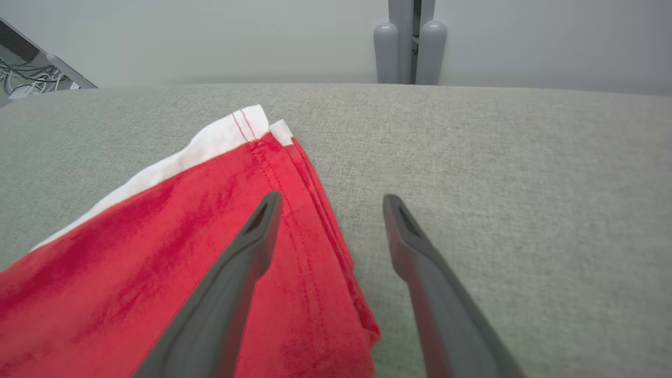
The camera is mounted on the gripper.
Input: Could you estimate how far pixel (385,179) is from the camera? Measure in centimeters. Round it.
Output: Approx. 16 cm
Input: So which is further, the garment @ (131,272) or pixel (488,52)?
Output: Pixel (488,52)
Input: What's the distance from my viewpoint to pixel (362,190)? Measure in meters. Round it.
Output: Approx. 0.15 m
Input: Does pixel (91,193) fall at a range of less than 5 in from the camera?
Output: No
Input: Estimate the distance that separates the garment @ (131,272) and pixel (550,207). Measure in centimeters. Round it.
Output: Approx. 23 cm
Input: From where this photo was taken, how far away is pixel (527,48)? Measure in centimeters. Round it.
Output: Approx. 36 cm
